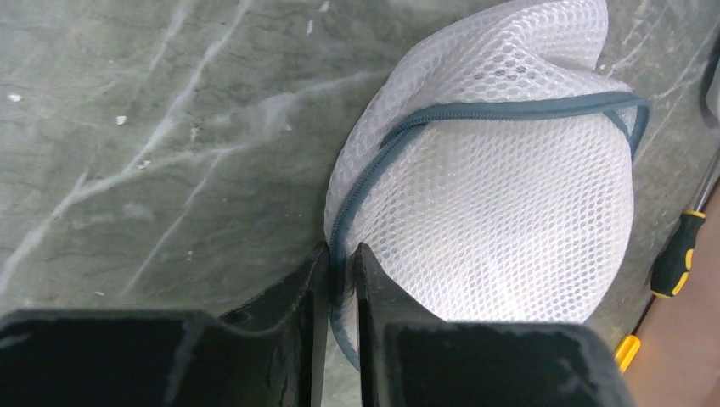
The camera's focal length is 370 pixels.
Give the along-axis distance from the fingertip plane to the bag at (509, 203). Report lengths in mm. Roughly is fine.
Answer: 21 mm
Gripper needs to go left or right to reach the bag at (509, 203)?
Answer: Right
